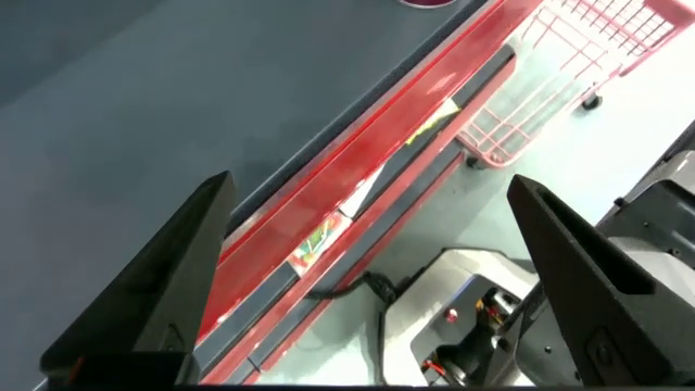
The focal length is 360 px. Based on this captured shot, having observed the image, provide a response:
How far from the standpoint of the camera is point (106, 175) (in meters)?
0.187

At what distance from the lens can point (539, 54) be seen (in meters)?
1.253

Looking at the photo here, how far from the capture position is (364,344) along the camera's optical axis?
3.314ft

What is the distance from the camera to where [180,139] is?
19.4 centimetres

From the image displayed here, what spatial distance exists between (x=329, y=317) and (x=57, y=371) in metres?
0.998

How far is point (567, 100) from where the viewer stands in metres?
1.224

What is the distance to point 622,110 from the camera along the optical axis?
1358 mm

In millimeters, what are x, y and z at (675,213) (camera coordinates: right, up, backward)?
(335, -13, -357)

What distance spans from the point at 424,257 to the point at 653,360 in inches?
43.66

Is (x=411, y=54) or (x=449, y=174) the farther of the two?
(x=449, y=174)

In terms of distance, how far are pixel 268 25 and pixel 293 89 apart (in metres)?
0.050

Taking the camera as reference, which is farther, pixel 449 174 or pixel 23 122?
pixel 449 174

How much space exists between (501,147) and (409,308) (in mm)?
636

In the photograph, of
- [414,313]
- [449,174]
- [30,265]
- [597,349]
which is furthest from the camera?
[449,174]

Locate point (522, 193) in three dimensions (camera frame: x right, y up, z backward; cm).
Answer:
(5.9, 0.2, -11.8)

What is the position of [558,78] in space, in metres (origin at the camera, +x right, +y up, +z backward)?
(0.745, 0.426, -1.233)

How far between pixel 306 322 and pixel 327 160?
0.831m

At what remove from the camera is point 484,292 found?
0.933m

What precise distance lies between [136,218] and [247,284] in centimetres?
6.5

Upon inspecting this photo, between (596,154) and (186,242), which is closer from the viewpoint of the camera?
(186,242)

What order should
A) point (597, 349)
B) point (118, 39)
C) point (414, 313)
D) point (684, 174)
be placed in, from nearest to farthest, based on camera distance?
point (597, 349), point (118, 39), point (684, 174), point (414, 313)

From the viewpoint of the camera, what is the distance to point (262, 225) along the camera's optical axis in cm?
18.3

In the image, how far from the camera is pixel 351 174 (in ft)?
0.703
